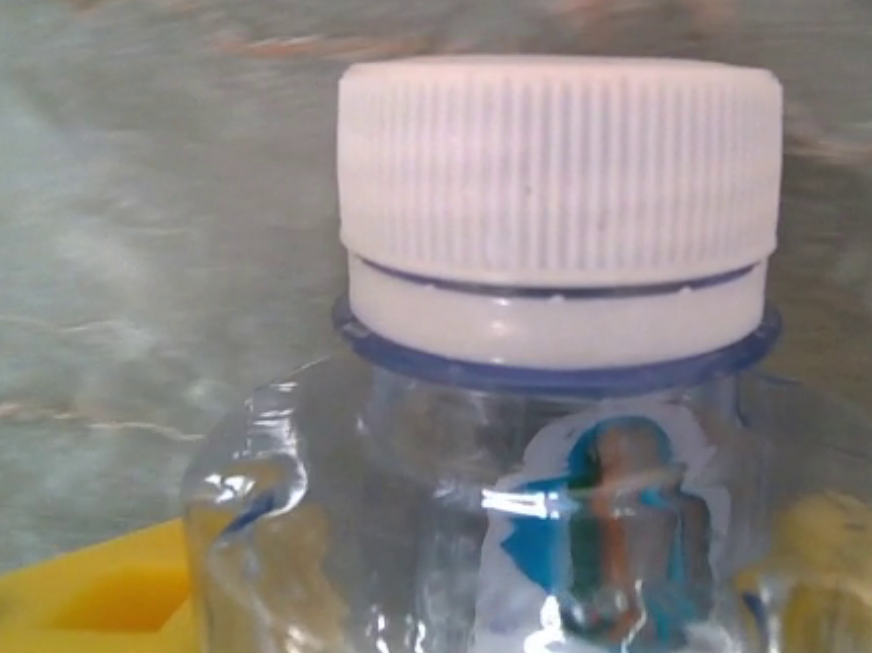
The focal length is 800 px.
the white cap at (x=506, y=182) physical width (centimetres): 2.8
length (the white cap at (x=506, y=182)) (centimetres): 4.5
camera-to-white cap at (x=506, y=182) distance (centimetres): 7.2
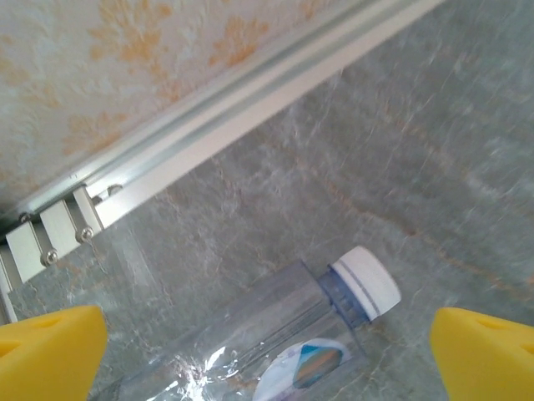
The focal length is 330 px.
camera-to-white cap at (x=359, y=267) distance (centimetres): 15.6
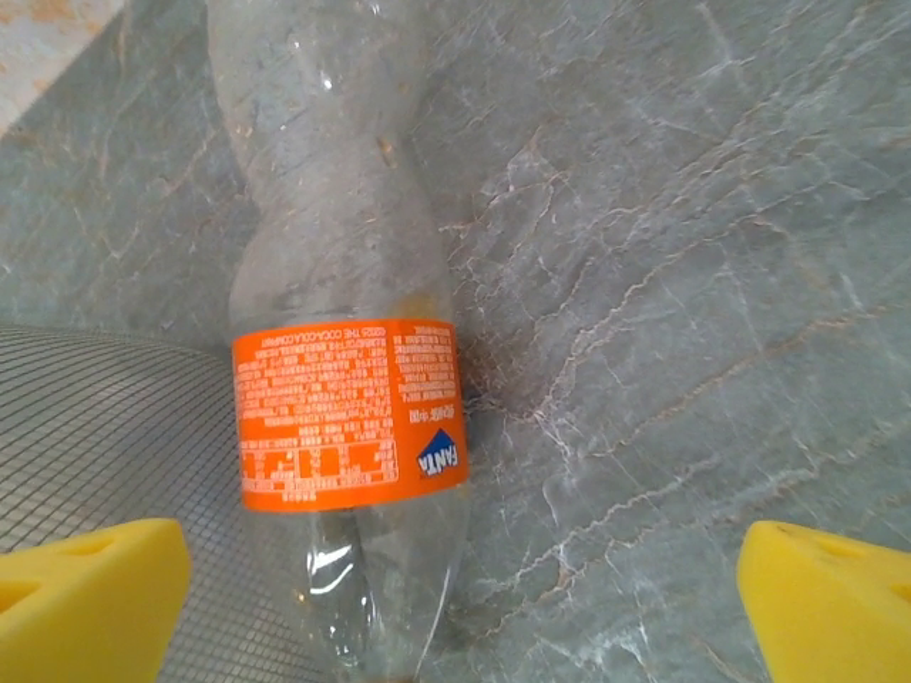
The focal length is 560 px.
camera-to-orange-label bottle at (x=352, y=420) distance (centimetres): 14.7
